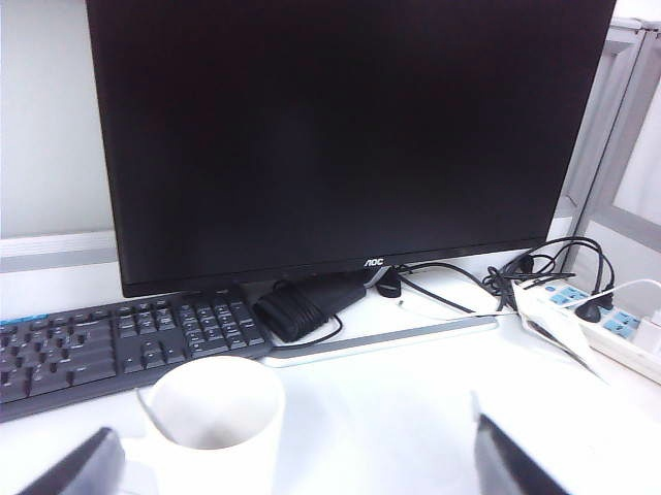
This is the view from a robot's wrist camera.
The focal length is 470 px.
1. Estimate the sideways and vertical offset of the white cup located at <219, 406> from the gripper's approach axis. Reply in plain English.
To center the white cup located at <219, 406> on the tool axis, the gripper moves 0.080 m to the left and 0.190 m down.
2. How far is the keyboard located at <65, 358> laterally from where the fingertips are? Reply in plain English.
The lateral move that lines the hand up with the keyboard located at <65, 358> is 0.258 m to the left.
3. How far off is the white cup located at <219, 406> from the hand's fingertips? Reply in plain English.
Measured from the fingertips, the white cup located at <219, 406> is 0.274 m away.
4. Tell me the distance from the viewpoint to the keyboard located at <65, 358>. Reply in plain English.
Looking through the camera, the keyboard located at <65, 358> is about 0.456 m away.
